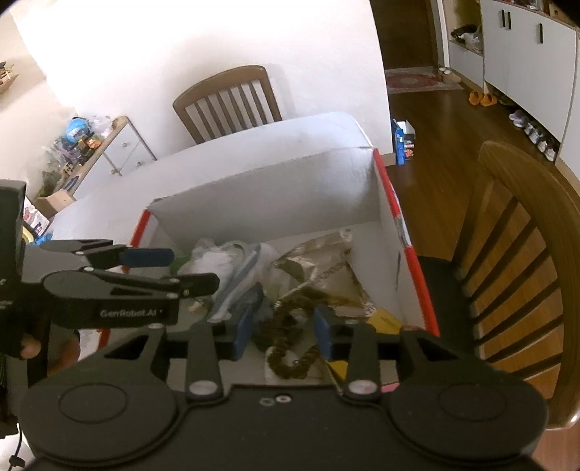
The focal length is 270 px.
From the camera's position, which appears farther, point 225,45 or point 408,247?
point 225,45

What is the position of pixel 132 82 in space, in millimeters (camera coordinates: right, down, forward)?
(-746, -817, 987)

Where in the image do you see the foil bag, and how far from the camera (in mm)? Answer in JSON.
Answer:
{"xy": [326, 265], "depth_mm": 255}

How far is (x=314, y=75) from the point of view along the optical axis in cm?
104.8

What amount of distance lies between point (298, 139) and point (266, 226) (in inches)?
9.46

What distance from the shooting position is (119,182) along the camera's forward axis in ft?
2.212

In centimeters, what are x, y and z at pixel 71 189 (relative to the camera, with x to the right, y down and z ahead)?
(-83.7, -23.1, 80.0)

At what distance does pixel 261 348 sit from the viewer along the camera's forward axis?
0.251m

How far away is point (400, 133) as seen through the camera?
1.288 m

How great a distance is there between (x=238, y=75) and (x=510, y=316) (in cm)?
121.8

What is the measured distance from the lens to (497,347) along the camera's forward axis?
0.700 m

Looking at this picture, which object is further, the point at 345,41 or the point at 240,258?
the point at 345,41

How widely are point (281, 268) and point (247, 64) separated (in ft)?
3.671

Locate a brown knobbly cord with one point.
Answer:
(290, 362)

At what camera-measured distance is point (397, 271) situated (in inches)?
9.28

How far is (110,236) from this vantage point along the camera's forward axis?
0.517m

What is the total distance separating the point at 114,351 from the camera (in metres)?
0.068

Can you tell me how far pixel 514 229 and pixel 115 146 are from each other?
1924mm
